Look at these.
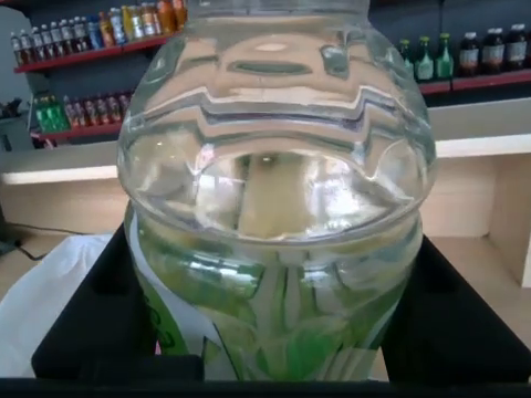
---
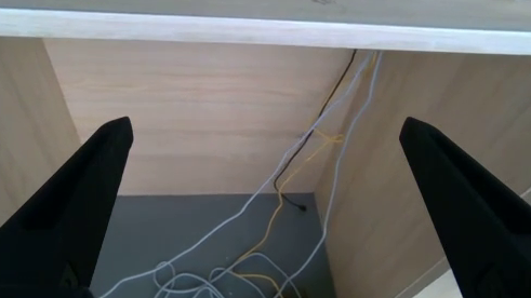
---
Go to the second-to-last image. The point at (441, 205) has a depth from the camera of forty-nine centimetres.
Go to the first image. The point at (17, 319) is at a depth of thirty-five centimetres.
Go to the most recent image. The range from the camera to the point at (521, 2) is twenty-nine centimetres.
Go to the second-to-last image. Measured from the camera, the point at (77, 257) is thirty-nine centimetres away.
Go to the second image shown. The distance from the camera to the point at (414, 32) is twenty-five centimetres.
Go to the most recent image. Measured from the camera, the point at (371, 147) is eighty-five centimetres away.
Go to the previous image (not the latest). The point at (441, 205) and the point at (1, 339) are fifty-three centimetres apart.
